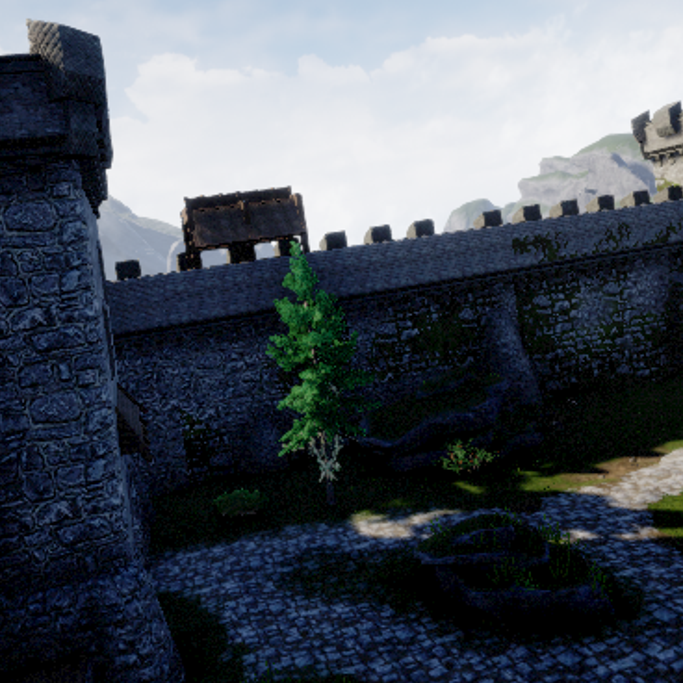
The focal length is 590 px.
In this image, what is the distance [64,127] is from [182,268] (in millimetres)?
19272

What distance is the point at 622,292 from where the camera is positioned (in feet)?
128

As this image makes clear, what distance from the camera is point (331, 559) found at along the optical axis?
21673 mm

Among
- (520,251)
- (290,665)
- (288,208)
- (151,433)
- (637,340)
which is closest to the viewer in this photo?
(290,665)

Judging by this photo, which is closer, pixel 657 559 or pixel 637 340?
pixel 657 559

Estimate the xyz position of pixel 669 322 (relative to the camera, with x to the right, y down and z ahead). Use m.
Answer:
(20.13, -1.68, 40.31)

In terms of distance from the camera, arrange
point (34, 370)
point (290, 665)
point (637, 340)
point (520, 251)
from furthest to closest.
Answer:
point (637, 340)
point (520, 251)
point (290, 665)
point (34, 370)

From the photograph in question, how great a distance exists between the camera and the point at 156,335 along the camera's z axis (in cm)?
2875

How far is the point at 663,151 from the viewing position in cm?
4585

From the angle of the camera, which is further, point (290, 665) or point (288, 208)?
point (288, 208)

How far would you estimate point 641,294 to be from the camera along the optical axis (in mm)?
39397

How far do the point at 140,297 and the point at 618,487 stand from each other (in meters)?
21.6

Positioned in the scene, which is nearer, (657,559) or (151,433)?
(657,559)

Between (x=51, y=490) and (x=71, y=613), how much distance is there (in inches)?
115

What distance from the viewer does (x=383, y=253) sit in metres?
32.5

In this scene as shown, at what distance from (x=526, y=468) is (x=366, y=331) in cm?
1032

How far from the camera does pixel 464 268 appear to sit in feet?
113

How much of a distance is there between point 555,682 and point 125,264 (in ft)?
86.1

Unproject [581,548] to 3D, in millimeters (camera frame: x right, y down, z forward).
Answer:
(7133, 6033, 20564)

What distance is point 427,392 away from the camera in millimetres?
30178

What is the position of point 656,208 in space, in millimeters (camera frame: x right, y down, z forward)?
(19210, -8563, 38622)

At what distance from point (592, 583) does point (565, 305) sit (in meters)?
22.9

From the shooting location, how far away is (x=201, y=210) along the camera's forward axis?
30.6 metres
